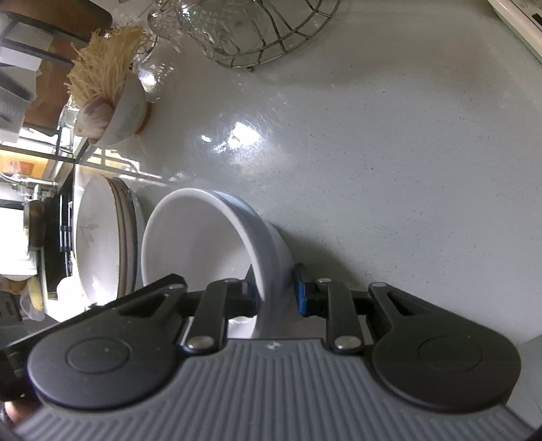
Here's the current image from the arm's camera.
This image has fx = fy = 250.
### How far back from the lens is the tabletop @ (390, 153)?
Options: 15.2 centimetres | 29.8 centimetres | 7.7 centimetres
15.2 centimetres

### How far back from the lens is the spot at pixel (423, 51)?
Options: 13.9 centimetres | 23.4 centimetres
13.9 centimetres

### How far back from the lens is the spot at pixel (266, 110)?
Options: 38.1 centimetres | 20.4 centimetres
20.4 centimetres

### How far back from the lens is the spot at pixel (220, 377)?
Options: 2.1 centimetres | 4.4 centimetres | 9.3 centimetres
4.4 centimetres

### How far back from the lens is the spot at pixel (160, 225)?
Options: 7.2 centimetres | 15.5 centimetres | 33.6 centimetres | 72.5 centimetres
15.5 centimetres

